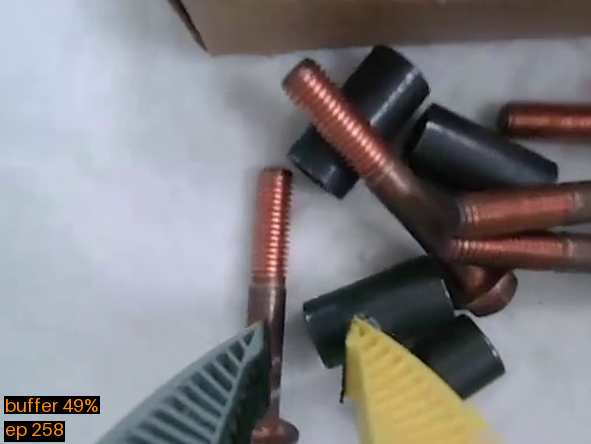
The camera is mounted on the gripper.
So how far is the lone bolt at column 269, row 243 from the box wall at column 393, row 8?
6.8 cm.
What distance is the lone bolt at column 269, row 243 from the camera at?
14.9 cm.
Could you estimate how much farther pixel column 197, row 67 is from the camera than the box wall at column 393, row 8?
3.1 cm.
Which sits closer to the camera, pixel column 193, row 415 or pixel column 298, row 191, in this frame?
Pixel column 193, row 415.
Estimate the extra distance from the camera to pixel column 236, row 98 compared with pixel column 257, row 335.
3.6 cm.
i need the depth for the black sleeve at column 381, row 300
14.1 cm.
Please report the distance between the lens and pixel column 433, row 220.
13.6 cm.
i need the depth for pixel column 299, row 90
13.1 cm.
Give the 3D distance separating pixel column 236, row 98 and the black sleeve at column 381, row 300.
7.3 cm.
